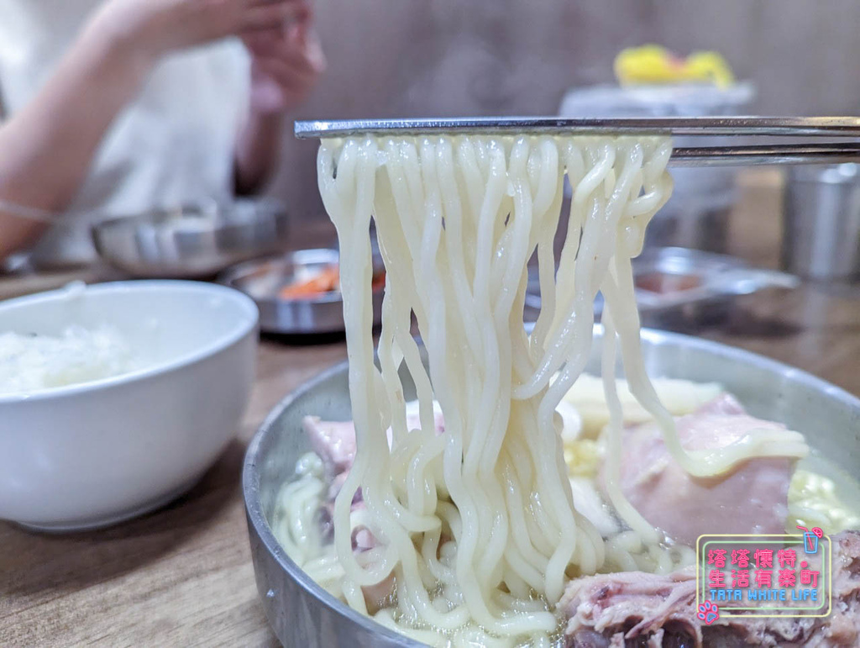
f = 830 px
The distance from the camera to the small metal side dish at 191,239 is 0.520m.
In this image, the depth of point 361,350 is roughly 0.269m.
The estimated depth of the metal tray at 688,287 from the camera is 0.488m.
